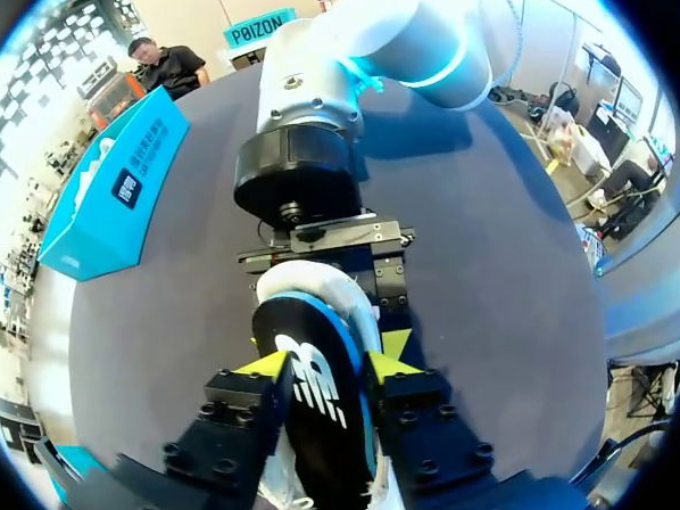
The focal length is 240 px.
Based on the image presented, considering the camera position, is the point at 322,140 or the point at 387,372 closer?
the point at 387,372

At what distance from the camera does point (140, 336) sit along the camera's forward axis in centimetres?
23.1

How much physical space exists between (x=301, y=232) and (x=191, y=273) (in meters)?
0.189

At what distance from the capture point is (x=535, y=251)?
0.207 metres

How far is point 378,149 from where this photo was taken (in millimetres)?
293

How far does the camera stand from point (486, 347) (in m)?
0.180

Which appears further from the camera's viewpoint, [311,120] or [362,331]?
[311,120]

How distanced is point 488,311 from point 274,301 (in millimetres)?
194

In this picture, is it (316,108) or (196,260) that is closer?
(316,108)

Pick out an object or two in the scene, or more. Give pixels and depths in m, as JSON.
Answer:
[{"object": "black insole", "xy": [314, 406], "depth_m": 0.097}]

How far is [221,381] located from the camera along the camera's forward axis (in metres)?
0.075

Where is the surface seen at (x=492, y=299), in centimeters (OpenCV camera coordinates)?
(14.9, 4.3, 19.7)

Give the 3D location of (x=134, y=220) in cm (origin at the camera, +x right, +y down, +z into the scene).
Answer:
(-32.7, -5.8, 27.8)

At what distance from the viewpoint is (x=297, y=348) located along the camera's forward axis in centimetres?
10.6

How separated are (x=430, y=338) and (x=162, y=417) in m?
0.323

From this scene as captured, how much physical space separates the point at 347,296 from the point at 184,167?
0.418m

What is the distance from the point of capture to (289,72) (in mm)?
161

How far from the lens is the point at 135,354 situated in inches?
8.68
